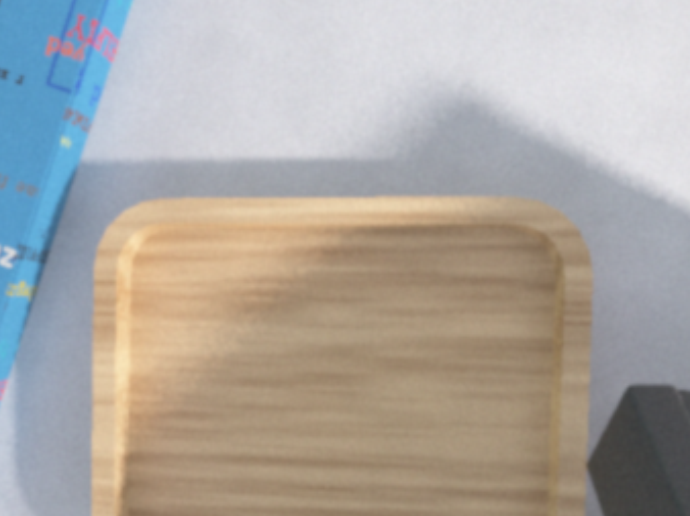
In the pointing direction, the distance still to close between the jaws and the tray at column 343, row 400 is 8 cm.
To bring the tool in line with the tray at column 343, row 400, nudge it right.
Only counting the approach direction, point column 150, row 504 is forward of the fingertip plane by 6 cm.
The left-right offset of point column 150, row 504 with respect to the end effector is 4 cm to the left.
